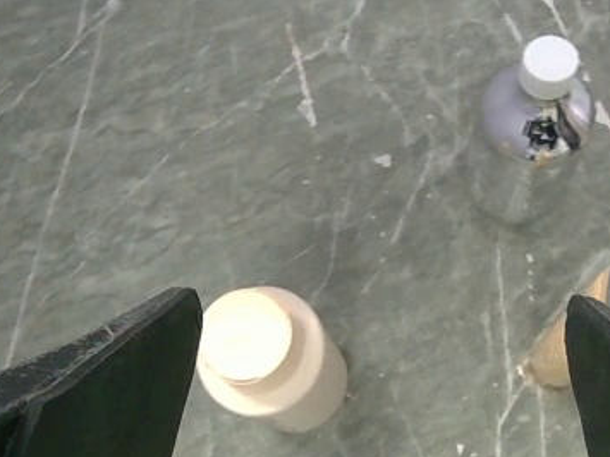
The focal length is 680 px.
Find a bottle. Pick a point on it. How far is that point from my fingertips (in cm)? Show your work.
Where the fingertips would meet: at (392, 307), depth ≈ 14.9 cm
Bottle: at (535, 122), depth ≈ 39.7 cm
Ahead = object depth − fingertip depth = 39.7 − 14.9 = 24.8 cm
Right of the fingertips ≈ 8.6 cm
Down from the fingertips ≈ -7.7 cm
Total distance = √(ahead² + right² + down²) = √(24.8² + 8.6² + (-7.7)²) = 27.4 cm
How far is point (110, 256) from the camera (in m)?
0.513
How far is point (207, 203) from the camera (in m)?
0.525
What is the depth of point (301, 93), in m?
0.558
